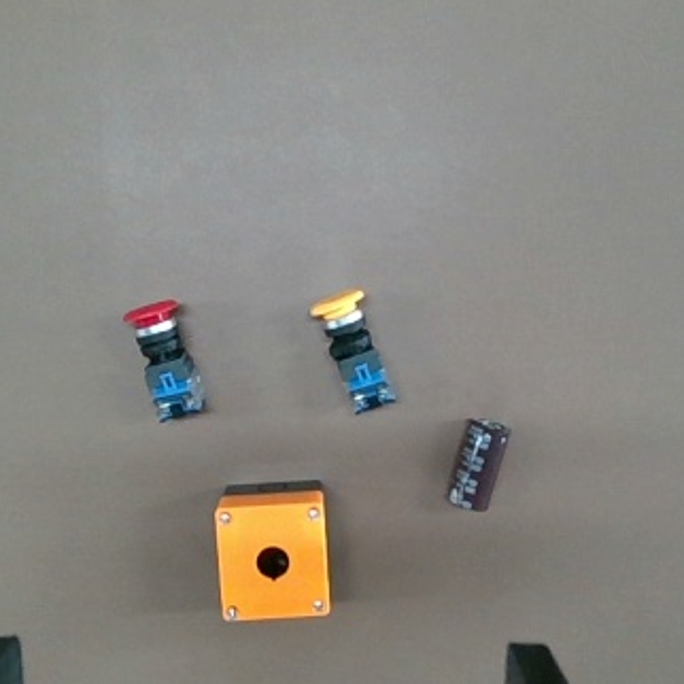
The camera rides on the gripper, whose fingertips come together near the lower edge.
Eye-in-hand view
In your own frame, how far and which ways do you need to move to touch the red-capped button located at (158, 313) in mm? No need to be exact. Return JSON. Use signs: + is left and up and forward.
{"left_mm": 98, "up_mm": 48, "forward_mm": 398}

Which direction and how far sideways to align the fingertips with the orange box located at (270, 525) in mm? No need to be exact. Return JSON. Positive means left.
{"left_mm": 22}

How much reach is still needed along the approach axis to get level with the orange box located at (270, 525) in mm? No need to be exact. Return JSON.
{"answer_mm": 372}

